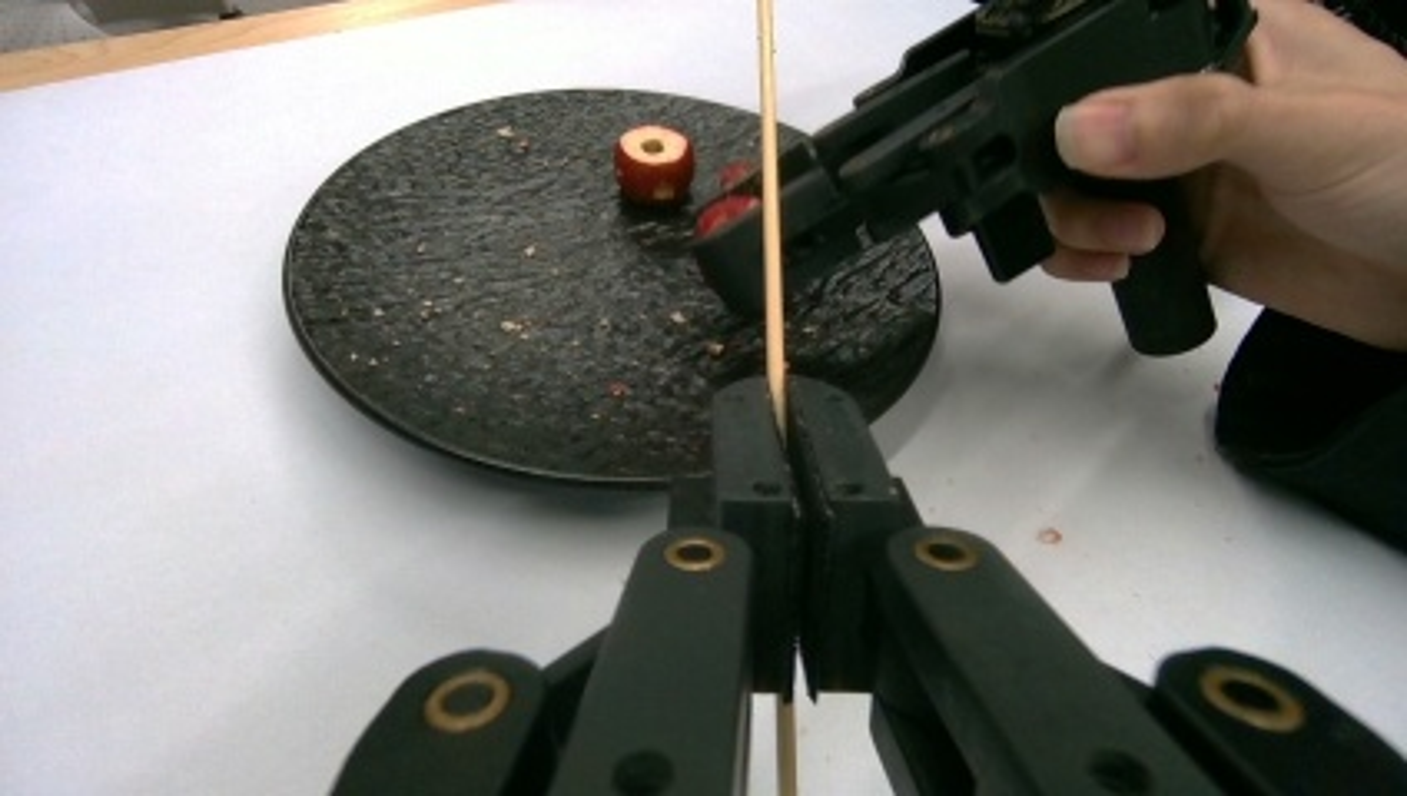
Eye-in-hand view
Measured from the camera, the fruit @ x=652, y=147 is 27.1 centimetres away.
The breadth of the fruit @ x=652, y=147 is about 2.8 centimetres.
